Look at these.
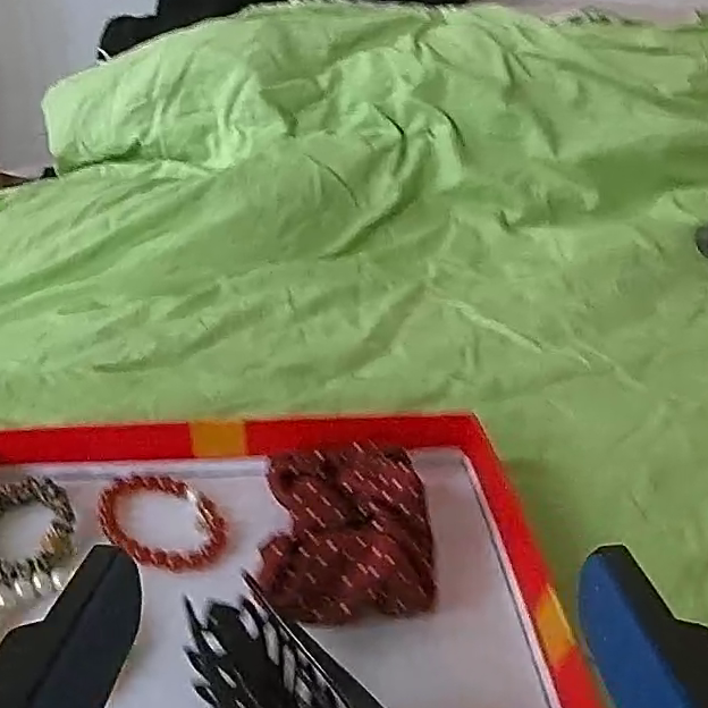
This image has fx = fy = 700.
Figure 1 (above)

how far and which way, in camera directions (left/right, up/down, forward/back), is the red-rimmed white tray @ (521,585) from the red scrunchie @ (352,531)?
right: 2.7 inches / down: 1.0 inches / forward: 0.0 inches
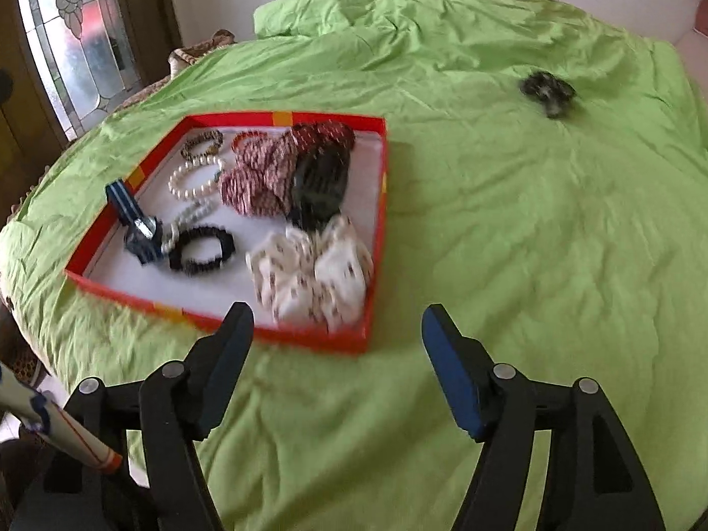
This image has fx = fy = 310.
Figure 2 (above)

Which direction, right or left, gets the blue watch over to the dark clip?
right
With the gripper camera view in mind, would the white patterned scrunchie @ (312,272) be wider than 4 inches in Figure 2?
no
